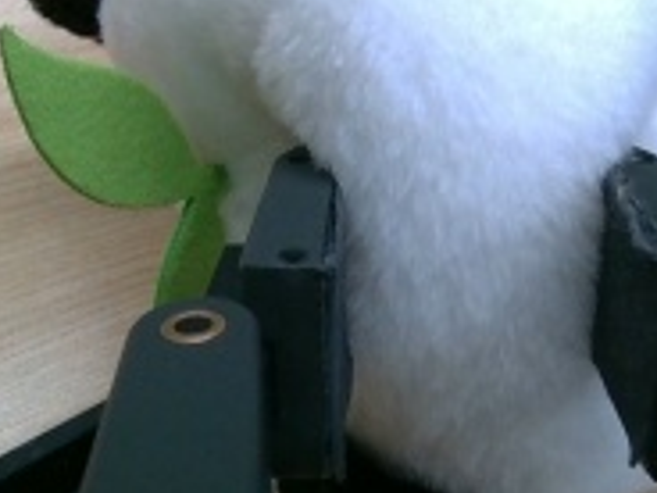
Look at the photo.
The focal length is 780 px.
The depth at the spot at <248, 273> is 7.6 cm.
The depth at the spot at <312, 469> is 8.2 cm.
The depth at the spot at <316, 309> is 7.6 cm.
The depth at the spot at <587, 112> is 9.9 cm.
